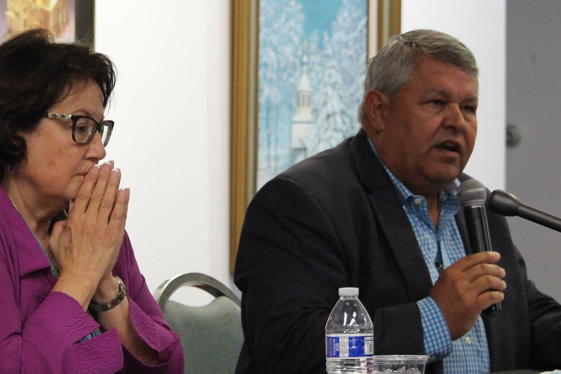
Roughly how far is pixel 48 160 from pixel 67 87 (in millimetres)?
146

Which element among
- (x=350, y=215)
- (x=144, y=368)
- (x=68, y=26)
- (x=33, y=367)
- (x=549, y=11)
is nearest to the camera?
(x=33, y=367)

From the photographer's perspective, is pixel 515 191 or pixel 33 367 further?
pixel 515 191

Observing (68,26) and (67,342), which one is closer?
(67,342)

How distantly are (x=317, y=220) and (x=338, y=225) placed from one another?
0.09m

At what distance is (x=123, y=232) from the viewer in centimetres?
446

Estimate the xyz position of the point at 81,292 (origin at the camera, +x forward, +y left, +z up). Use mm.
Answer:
(4154, 315, -167)

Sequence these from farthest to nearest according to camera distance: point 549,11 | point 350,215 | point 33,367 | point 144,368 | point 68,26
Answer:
point 549,11
point 68,26
point 350,215
point 144,368
point 33,367

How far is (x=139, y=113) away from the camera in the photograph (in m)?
7.52

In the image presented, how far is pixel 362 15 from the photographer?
8160mm

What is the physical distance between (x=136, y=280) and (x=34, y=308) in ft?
2.31

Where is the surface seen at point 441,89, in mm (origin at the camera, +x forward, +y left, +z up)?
(5781, -357, 215)

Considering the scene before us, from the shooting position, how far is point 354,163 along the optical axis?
5881mm

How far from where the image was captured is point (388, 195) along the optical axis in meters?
5.75

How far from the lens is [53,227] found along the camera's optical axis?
447cm

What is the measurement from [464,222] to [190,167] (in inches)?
70.9

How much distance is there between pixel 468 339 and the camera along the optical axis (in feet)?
18.5

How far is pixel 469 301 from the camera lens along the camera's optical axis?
16.2 feet

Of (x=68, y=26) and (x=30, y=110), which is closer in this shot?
(x=30, y=110)

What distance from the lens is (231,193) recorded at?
25.3 ft

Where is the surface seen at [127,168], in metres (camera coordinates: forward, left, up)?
(7.50, 0.44, 0.05)

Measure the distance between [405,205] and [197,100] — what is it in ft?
6.23

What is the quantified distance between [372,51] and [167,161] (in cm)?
91
